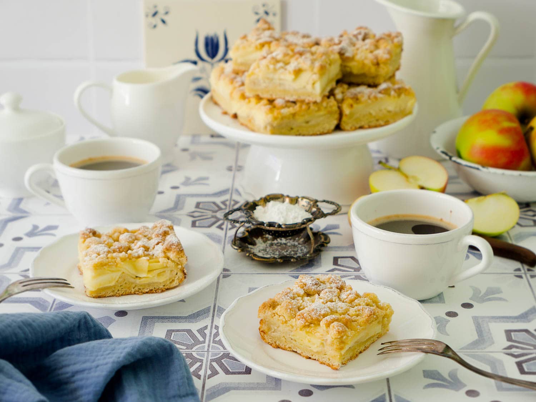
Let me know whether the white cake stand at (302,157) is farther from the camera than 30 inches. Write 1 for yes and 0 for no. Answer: 1
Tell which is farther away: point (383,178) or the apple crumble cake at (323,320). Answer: point (383,178)
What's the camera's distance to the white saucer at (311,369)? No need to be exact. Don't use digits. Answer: twenty-seven inches
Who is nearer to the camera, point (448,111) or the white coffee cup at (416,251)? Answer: the white coffee cup at (416,251)
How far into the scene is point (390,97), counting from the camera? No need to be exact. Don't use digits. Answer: thirty-six inches
